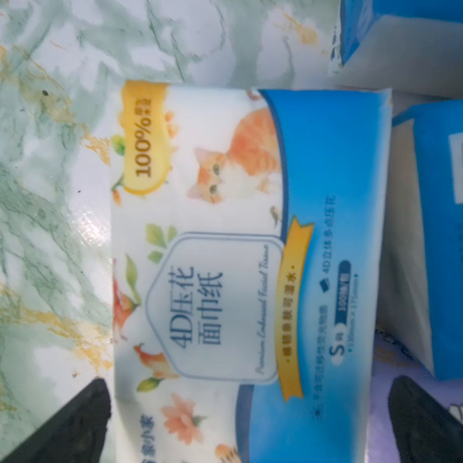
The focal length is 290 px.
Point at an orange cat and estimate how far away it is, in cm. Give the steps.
Position in the image: (253, 148)
Edges: (198, 163), (278, 148)
Span in pixels = √((278 - 198)² + (163 - 148)²) = 81 px
Actual span ≈ 2.4 cm
Depth = focal length · actual span / span in pixels = 290 · 2.4 / 81 = 8.6 cm
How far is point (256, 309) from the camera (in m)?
0.090
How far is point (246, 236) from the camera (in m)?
0.088
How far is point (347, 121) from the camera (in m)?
0.085
